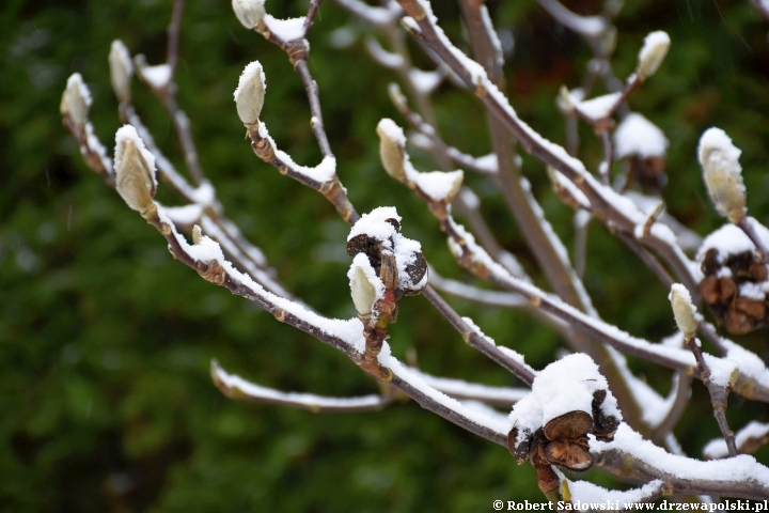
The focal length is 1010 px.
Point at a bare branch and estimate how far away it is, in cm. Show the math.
Position in the image: (292, 399)
Opposite edges: (213, 379), (383, 407)
Apparent span = sqrt((383 - 213)**2 + (407 - 379)**2) = 172 px
Actual span ~ 6.8 cm
Depth = focal length * actual span / apparent span = 1010 * 6.8 / 172 = 39.9 cm
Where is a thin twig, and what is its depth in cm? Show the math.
Position in the image: (715, 394)
Opposite edges: (692, 338), (736, 454)
Apparent span = sqrt((736 - 692)**2 + (454 - 338)**2) = 124 px
Actual span ~ 3.8 cm
Depth = focal length * actual span / apparent span = 1010 * 3.8 / 124 = 31.0 cm
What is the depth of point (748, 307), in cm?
36.5
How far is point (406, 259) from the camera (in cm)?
29.5
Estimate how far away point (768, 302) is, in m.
0.364
